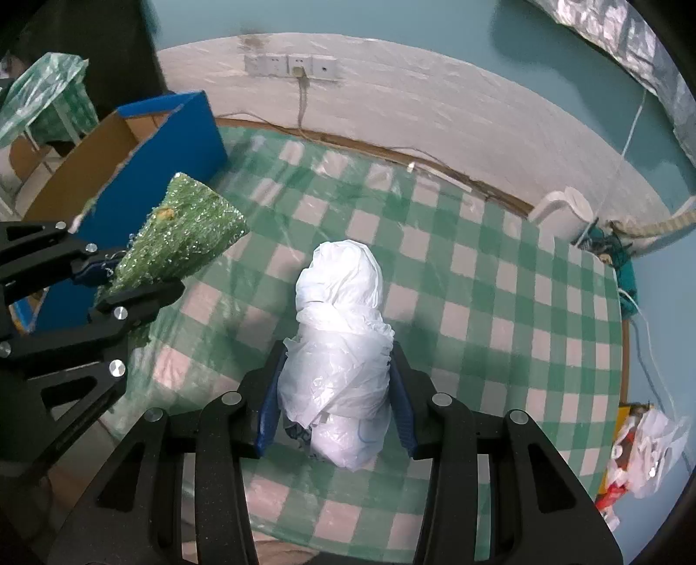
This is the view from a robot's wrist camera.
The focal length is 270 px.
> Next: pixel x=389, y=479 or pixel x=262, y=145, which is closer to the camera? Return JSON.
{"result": "pixel x=389, y=479"}
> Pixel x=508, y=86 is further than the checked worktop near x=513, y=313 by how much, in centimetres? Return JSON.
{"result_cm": 20.1}
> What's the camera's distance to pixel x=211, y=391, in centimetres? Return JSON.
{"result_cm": 20.2}
